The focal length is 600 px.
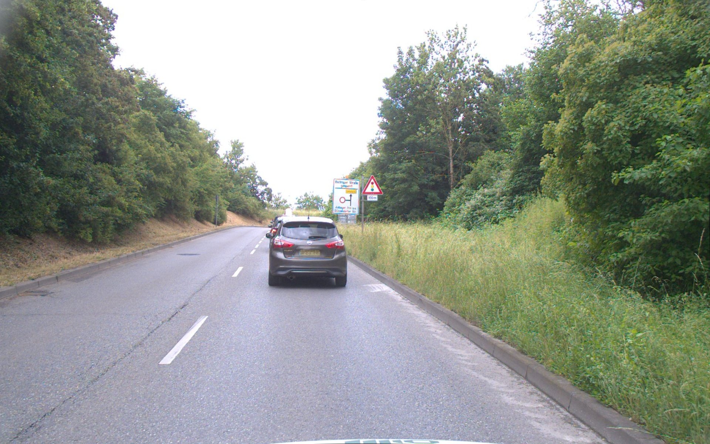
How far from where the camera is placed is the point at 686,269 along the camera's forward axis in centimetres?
725

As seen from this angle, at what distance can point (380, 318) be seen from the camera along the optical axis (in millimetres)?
9229

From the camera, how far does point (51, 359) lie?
6.38m

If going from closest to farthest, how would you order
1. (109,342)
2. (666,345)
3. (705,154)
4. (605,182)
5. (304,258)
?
(666,345) < (705,154) < (109,342) < (605,182) < (304,258)

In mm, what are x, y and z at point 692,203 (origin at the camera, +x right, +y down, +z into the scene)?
(3780, -158, 6812)

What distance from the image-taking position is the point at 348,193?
35.5 metres

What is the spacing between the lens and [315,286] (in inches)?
528

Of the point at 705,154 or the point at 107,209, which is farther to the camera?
the point at 107,209

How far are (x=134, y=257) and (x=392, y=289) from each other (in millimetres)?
10279

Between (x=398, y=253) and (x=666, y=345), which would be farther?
(x=398, y=253)

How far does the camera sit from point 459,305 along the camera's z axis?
30.0 feet

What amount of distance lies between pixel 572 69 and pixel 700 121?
75.6 inches

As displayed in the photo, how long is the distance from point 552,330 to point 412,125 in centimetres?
3782

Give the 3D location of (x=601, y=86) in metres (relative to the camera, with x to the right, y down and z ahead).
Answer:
(3.36, -1.76, 8.34)

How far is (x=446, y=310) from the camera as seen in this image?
9.33 m

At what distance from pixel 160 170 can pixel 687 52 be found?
23603 millimetres

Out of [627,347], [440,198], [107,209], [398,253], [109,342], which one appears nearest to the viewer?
[627,347]

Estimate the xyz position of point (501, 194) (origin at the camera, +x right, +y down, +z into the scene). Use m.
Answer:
(6.65, -1.09, 28.18)

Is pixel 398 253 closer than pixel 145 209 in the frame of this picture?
Yes

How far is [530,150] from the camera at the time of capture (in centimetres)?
2810

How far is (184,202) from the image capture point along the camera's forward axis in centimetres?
4261

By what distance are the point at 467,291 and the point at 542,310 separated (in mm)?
2712

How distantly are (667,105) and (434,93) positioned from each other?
107 feet
